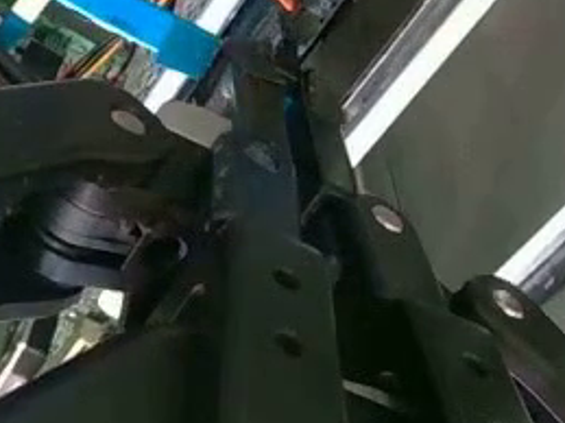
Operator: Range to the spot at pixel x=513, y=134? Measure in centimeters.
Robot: 24.5 centimeters
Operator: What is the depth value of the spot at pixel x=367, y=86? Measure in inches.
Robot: 7.0 inches
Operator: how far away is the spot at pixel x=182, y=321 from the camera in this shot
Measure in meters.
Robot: 0.090 meters
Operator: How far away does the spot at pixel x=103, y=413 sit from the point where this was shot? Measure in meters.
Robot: 0.073 meters
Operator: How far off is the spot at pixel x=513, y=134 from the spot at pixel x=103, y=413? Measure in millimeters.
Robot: 193 millimeters
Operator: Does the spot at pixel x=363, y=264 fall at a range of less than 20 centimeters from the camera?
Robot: yes
